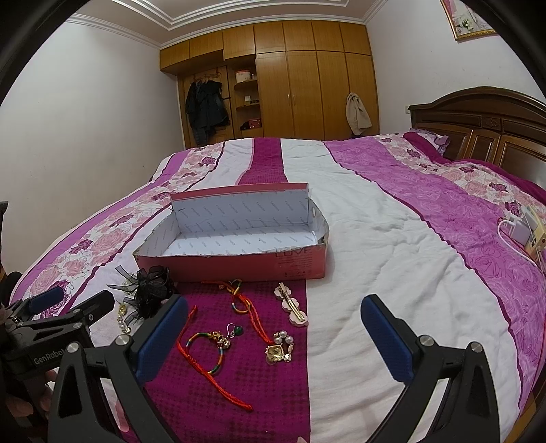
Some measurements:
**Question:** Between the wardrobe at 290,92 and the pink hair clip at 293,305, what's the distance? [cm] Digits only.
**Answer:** 268.9

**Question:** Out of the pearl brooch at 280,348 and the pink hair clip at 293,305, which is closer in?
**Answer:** pearl brooch

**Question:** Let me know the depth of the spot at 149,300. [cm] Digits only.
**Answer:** 20.5

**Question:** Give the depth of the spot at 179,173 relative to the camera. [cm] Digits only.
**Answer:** 104.8

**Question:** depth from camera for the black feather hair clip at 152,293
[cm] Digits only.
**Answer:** 20.5

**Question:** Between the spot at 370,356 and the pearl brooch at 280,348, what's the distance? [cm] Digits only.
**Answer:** 8.3

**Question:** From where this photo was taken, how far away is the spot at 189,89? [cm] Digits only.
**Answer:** 248.5

